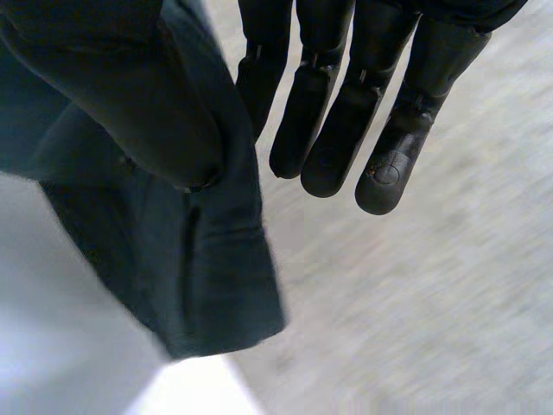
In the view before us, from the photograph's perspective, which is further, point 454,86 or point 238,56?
point 238,56

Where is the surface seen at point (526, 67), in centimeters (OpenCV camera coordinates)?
(37.5, -20.4, 49.9)

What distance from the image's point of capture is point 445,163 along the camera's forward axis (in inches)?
19.64

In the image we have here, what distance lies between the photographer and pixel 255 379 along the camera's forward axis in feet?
1.649

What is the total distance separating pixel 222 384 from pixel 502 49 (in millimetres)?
642

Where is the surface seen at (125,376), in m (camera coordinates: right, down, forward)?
(-0.142, 0.165, 0.325)

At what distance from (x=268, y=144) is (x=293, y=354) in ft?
1.102

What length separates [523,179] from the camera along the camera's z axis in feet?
1.530

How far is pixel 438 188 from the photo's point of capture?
493 mm

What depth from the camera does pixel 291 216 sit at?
0.544 meters

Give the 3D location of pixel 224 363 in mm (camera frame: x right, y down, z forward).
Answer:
(-74, 237, 507)

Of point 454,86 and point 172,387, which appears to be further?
point 454,86

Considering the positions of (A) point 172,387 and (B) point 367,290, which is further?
(B) point 367,290

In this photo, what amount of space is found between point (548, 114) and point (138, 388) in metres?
0.621

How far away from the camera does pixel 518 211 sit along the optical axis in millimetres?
459

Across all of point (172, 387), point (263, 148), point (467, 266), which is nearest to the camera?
point (172, 387)

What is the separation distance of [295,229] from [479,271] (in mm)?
261

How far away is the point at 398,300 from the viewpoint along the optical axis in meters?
0.475

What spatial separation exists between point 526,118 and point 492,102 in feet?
0.162

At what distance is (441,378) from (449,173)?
280 millimetres

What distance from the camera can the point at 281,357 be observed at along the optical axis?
1.639 feet

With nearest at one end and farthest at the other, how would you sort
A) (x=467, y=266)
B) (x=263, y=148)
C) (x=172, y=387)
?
(x=172, y=387) → (x=467, y=266) → (x=263, y=148)

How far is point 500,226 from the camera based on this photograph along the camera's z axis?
46.1cm
